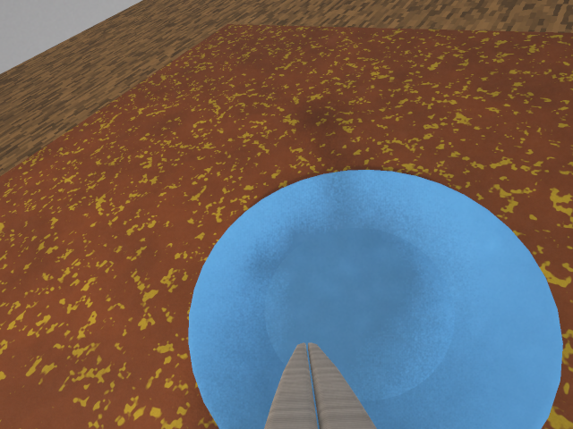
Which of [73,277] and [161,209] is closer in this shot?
[73,277]

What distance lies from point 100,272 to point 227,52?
439 millimetres

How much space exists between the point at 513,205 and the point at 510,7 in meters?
2.584

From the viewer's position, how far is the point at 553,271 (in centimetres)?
21.5

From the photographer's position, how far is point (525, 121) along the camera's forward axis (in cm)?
31.3

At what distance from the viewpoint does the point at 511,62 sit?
1.251 ft

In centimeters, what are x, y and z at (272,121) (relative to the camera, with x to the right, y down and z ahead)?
(-1.7, -11.3, 40.1)

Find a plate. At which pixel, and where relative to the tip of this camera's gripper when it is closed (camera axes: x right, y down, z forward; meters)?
(378, 306), offset (0.052, 0.005, 0.080)

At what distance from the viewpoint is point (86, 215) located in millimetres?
353

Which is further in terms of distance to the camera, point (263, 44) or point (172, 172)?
point (263, 44)

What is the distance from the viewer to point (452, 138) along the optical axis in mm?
317

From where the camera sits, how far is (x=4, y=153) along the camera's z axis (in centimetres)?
219.9

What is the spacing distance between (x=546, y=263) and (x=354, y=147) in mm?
186

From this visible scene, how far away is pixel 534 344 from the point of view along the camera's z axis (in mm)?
172

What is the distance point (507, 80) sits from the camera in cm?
36.0

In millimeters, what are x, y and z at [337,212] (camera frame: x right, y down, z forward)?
(42, -2, 273)

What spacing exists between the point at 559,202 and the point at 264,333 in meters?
0.236
